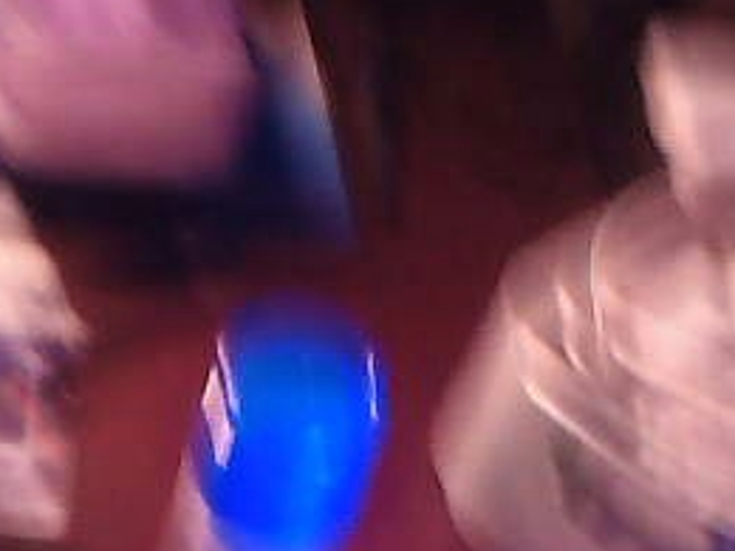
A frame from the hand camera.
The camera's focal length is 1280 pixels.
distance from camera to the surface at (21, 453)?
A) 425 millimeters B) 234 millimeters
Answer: A
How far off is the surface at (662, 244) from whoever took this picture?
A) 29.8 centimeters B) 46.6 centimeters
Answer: B
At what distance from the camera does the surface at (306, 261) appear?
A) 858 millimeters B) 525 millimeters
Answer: B
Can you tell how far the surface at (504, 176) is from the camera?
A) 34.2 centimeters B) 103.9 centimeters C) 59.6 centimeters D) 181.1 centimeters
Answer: C
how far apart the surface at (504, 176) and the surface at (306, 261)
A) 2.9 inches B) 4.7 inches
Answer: B
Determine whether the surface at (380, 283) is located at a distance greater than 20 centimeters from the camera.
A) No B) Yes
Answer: B
